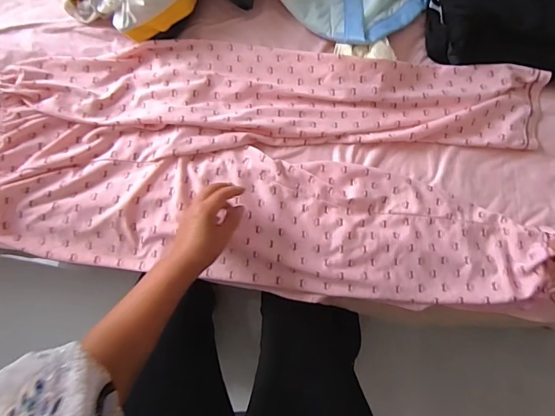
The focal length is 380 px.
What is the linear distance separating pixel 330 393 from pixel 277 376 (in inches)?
3.36

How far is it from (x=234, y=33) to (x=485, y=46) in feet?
1.442

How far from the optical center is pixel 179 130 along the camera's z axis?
613mm

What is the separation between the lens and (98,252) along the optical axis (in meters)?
0.627

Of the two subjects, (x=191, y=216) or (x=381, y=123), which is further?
(x=381, y=123)

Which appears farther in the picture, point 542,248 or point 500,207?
point 500,207

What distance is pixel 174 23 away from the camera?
2.095 feet

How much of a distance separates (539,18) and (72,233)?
2.724 ft

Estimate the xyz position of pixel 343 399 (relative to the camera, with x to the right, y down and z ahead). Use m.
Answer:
(0.103, 0.287, 0.609)

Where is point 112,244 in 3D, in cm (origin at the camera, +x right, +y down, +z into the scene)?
(-25.6, 5.3, 62.1)

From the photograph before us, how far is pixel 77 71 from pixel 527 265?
2.551 ft

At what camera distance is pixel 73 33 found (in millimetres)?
679

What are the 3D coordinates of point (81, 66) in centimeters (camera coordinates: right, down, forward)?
(-33.2, -24.4, 64.7)

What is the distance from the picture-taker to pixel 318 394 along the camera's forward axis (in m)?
0.616

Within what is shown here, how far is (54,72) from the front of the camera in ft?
2.104

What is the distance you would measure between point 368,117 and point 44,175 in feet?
1.725

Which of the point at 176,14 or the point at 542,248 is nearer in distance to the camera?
the point at 542,248

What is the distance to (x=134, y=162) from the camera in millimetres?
618

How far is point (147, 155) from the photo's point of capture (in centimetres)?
61.5

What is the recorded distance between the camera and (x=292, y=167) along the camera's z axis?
60.0cm

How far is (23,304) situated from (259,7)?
4.640ft
